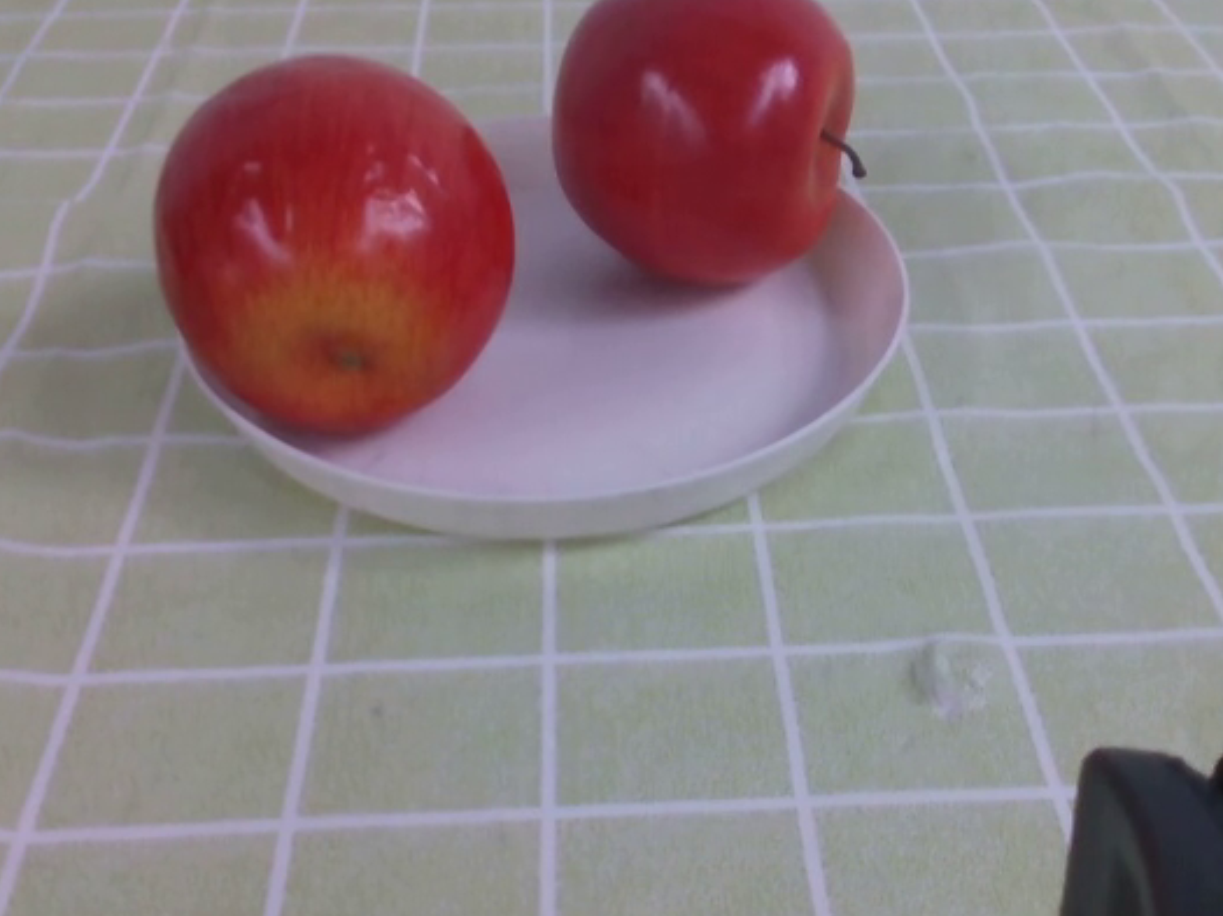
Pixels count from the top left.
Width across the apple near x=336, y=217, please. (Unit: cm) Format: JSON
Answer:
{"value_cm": 8.1}
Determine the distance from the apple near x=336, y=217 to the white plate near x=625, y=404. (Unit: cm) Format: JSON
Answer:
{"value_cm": 9.3}
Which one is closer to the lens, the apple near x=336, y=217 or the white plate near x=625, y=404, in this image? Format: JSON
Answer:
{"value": "apple"}
